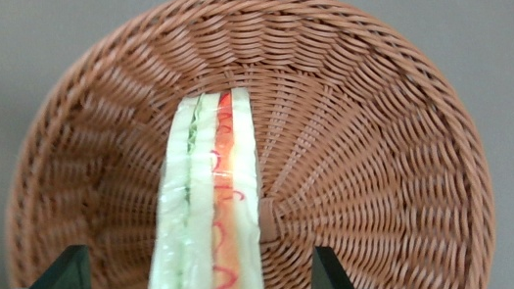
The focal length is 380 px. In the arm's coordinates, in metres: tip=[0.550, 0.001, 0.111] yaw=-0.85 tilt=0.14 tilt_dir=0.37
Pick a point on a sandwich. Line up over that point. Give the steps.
Sandwich: pixel (210, 215)
Spot straight below the gripper: (203, 252)
Error right in the picture ≈ 0.003 m
Error up in the picture ≈ 0.012 m
Picture right, in the arm's axes = (cos(yaw), sin(yaw)) = (cos(-0.85), sin(-0.85)) = (0.660, -0.751)
Picture up, in the arm's axes = (-sin(yaw), cos(yaw)) = (0.751, 0.660)
Move = error right × picture right + error up × picture up = 0.003 × (0.660, -0.751) + 0.012 × (0.751, 0.660) = (0.011, 0.006) m
Target = tip + move = (0.550, 0.001) + (0.011, 0.006) = (0.561, 0.007) m
Length of the move = √(0.011² + 0.006²) = 0.013 m
Lined up before moving (within 0.02 m)? 0.013 < 0.02, so yes
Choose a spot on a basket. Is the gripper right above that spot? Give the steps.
Basket: pixel (387, 136)
Spot straight below the gripper: (203, 252)
Error right in the picture ≈ 0.127 m
Error up in the picture ≈ 0.043 m
Picture right, in the arm's axes = (cos(yaw), sin(yaw)) = (cos(-0.85), sin(-0.85)) = (0.660, -0.751)
Picture up, in the arm's axes = (-sin(yaw), cos(yaw)) = (0.751, 0.660)
Move = error right × picture right + error up × picture up = 0.127 × (0.660, -0.751) + 0.043 × (0.751, 0.660) = (0.116, -0.067) m
Target = tip + move = (0.550, 0.001) + (0.116, -0.067) = (0.666, -0.066) m
Length of the move = √(0.116² + (-0.067)²) = 0.134 m
Lined up (within 0.02 m)? 0.134 ≥ 0.02, so no
